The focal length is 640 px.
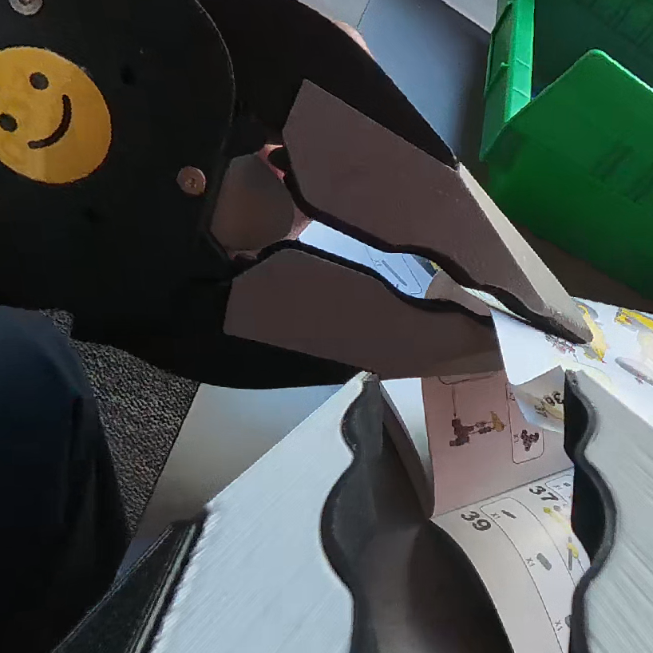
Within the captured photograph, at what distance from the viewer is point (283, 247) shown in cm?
17.0

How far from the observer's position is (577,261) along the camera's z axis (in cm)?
37.6

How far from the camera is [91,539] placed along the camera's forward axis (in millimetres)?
484

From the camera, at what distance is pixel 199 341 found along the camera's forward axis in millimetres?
171

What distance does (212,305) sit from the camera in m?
0.170

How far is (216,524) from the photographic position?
0.308 ft
